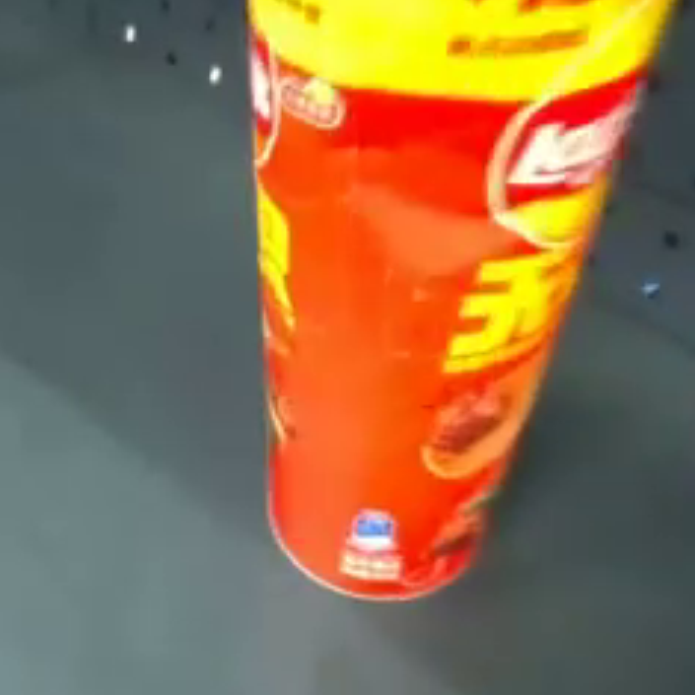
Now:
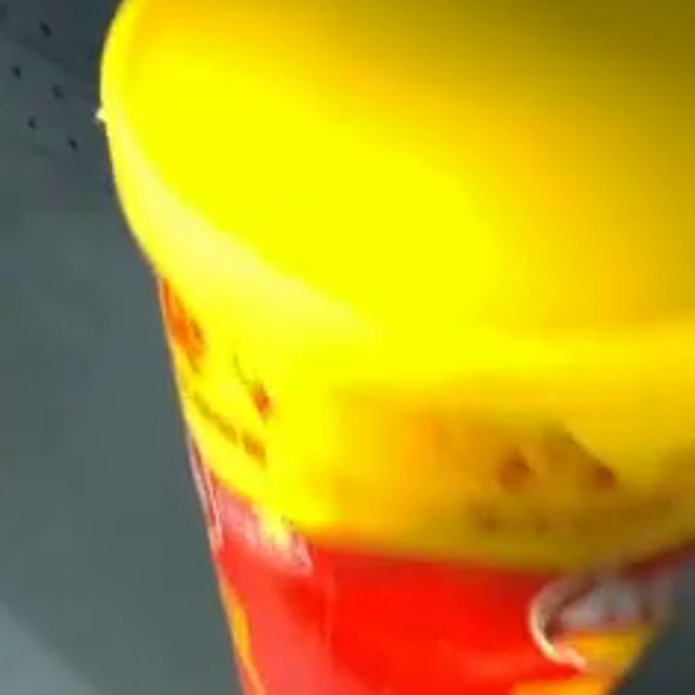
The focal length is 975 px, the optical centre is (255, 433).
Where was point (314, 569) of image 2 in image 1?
[329, 125]
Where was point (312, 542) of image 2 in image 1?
[328, 95]
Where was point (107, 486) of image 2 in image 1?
[131, 298]
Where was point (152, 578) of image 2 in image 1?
[172, 368]
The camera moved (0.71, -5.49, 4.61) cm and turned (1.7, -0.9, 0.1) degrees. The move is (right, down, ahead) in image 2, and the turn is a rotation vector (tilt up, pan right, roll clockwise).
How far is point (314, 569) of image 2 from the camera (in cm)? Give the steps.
Same point in image 1: (329, 125)
Lens distortion: small
Corrected for the turn = (329, 125) rotated by (-1.7, 0.9, -0.1) degrees = (343, 156)
Parallax in y = 156 − 569 = -413 px
Pixels from centre = 156 − 433 = -277 px
Depth = (focal length × move down − pixels from centre × move ahead) / parallax = (975 × (-5.49) − (-277) × 4.61) / (-413) = (-5352.75 − (-1276.97)) / (-413) = -4075.78 / (-413) = 9.9 cm
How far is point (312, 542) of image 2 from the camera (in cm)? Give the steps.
Same point in image 1: (328, 95)
Lens distortion: small
Corrected for the turn = (328, 95) rotated by (-1.7, 0.9, -0.1) degrees = (342, 127)
Parallax in y = 127 − 542 = -415 px
Pixels from centre = 127 − 433 = -306 px
Depth = (focal length × move down − pixels from centre × move ahead) / parallax = (975 × (-5.49) − (-306) × 4.61) / (-415) = (-5352.75 − (-1410.66)) / (-415) = -3942.09 / (-415) = 9.5 cm
